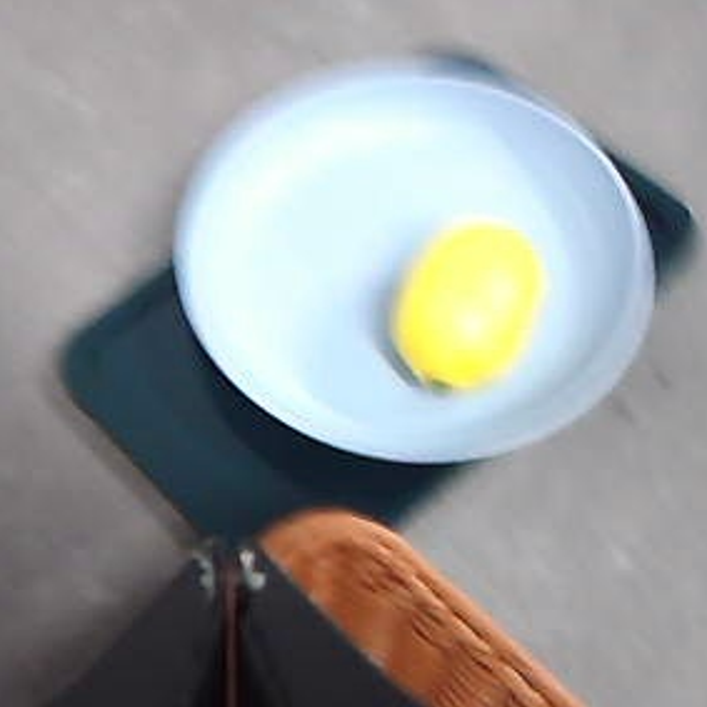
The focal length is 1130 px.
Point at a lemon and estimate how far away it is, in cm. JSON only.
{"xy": [470, 293], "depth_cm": 46.0}
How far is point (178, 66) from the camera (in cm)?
61.2
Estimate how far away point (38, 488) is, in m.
0.49
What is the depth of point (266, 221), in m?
0.55
